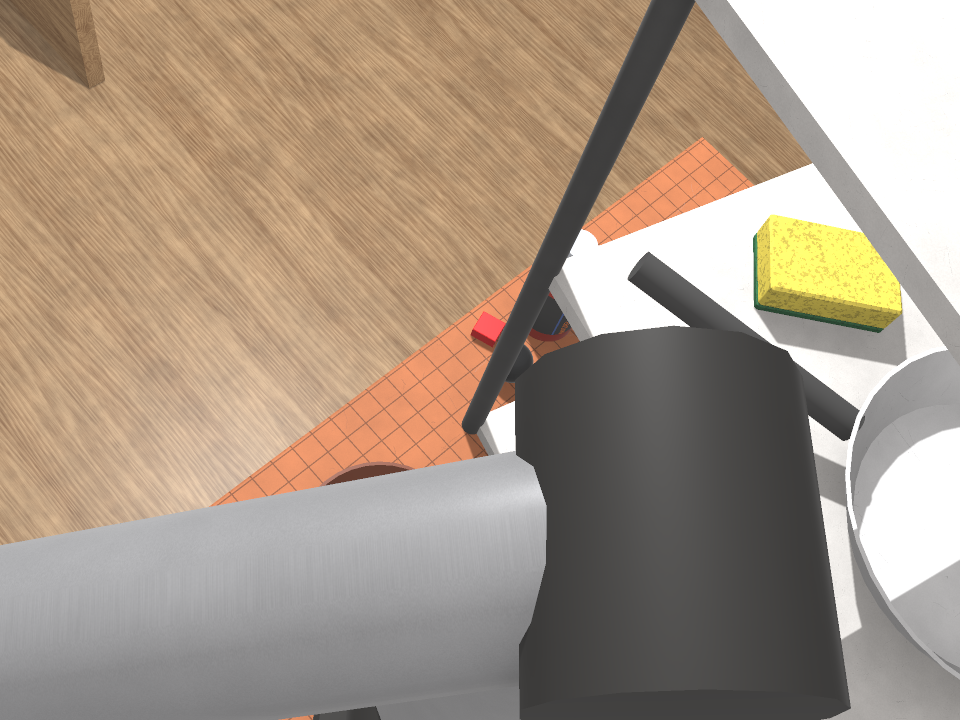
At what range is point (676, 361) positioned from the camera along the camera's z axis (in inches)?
12.64

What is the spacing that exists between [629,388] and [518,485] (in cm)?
4.7

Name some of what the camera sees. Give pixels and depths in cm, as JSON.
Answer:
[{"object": "sponge", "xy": [823, 275], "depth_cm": 71.9}]

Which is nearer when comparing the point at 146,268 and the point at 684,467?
the point at 684,467

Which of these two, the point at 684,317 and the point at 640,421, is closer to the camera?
the point at 640,421

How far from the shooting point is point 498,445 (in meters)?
0.955

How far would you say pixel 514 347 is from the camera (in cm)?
80.9

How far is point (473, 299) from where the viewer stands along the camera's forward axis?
6.589 feet

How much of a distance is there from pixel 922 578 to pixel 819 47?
36.5 centimetres

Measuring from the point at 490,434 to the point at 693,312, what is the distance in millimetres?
348

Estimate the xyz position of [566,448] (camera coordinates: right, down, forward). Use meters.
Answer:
(0.027, 0.027, 0.325)

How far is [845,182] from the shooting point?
442 mm

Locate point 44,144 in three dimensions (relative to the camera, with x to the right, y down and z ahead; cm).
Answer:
(-81.8, -40.5, 198.1)

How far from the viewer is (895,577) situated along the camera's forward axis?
66.1 cm

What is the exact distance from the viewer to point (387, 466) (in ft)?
2.990

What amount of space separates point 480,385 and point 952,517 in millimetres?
378

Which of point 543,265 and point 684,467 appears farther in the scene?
point 543,265

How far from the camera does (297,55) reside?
7.152 ft
